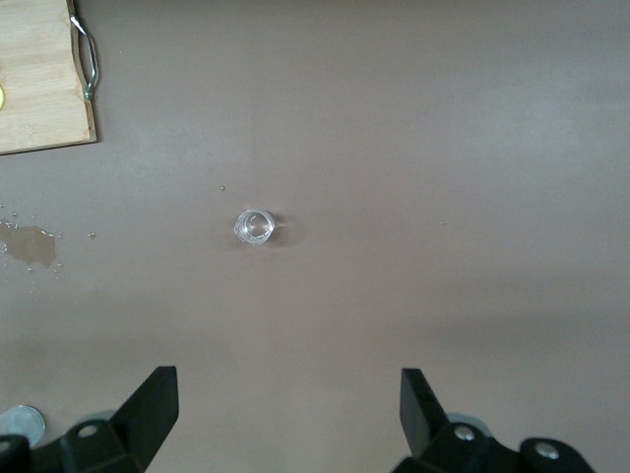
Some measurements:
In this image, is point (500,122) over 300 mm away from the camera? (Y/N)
Y
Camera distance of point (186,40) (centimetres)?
55.2
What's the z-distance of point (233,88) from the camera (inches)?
21.9
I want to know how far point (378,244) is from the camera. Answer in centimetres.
57.6
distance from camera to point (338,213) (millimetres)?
573
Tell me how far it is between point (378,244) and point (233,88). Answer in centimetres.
31.5
